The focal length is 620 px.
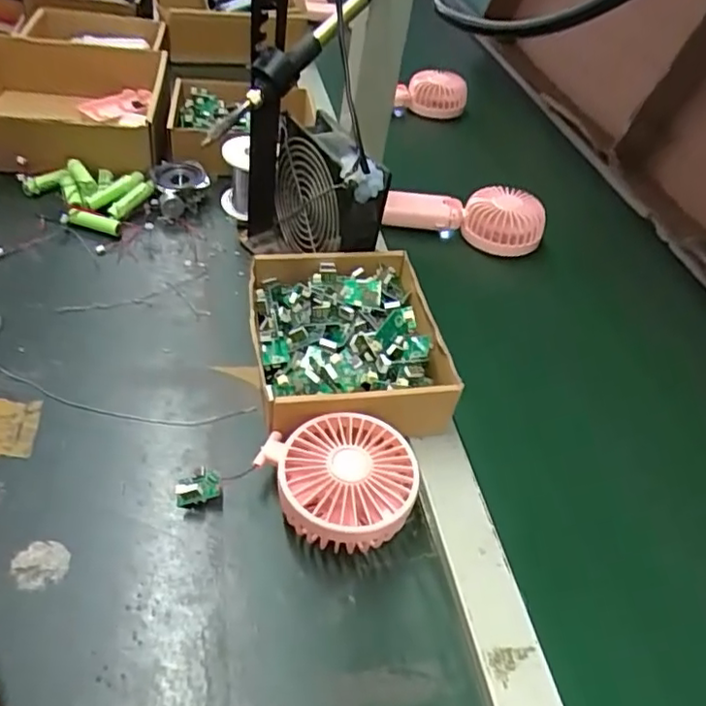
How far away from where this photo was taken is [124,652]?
33.8 centimetres

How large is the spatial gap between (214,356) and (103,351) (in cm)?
8.7

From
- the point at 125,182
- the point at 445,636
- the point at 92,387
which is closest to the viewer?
the point at 445,636

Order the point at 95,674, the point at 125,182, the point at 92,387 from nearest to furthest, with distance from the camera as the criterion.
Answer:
the point at 95,674 → the point at 92,387 → the point at 125,182

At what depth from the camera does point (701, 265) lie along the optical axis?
0.675 m

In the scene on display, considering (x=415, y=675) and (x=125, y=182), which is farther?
(x=125, y=182)

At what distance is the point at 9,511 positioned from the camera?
1.263 feet

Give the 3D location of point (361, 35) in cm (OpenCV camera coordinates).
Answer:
(0.7, -27.5, 53.5)

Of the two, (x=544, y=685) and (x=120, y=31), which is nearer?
(x=544, y=685)

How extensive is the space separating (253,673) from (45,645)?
115mm

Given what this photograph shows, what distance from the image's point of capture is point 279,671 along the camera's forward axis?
13.36 inches

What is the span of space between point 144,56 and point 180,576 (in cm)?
66.1

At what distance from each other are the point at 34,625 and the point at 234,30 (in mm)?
624

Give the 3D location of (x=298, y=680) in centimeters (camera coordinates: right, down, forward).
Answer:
(-3.0, 17.9, 33.8)

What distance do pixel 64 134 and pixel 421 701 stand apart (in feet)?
1.925

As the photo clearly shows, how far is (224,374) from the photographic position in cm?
48.4

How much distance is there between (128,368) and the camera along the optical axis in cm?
47.9

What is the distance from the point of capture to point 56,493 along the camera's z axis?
39.7cm

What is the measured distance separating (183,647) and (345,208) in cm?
35.5

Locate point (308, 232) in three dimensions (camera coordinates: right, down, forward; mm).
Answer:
(-40, -110, 563)

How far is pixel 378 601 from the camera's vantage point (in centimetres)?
37.6

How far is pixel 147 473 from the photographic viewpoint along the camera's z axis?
1.365 feet
